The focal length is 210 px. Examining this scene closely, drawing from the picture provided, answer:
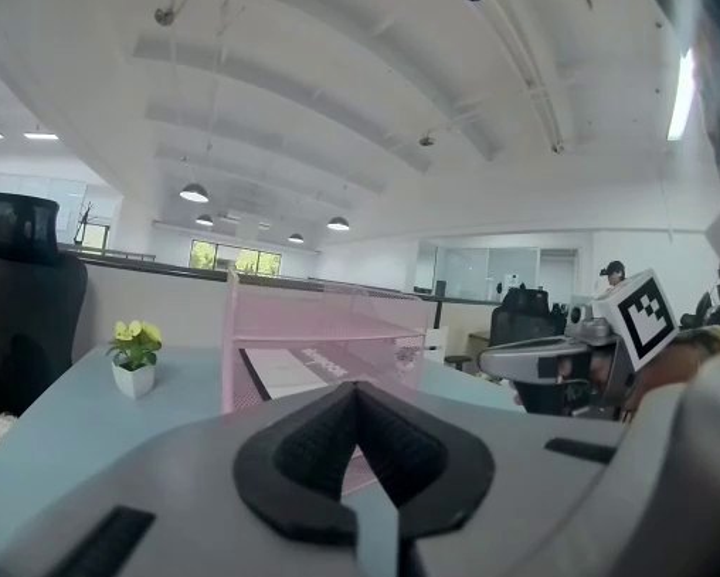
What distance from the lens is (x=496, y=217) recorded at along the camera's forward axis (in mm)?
3161

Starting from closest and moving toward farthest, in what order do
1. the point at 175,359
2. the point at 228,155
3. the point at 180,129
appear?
the point at 175,359 < the point at 180,129 < the point at 228,155

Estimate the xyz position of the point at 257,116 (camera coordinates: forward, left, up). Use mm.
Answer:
(2722, 1721, 2865)

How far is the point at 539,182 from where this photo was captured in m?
2.56

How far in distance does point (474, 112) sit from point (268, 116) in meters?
3.18

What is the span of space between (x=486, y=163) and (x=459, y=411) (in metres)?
4.40

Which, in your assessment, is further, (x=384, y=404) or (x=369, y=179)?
(x=369, y=179)

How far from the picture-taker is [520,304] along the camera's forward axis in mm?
1279

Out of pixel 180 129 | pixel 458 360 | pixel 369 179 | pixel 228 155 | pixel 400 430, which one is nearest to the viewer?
pixel 400 430

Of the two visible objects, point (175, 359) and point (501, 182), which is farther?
point (501, 182)

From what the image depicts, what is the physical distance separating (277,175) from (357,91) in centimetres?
264.8

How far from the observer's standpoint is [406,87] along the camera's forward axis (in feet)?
6.85

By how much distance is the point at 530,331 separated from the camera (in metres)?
1.17

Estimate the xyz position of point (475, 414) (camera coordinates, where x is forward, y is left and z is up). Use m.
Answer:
(0.069, -0.043, -0.047)

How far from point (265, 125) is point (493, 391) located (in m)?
4.47

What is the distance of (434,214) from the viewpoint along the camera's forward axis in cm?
402.3

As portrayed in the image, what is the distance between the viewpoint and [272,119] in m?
2.81

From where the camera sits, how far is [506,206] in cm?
300.3

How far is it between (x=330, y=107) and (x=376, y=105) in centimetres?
70.6

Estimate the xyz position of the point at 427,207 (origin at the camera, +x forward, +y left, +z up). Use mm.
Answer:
(4088, -1389, 1639)

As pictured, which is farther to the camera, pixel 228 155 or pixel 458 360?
pixel 228 155

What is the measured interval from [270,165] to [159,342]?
468.2 centimetres

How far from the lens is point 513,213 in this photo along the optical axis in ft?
9.63
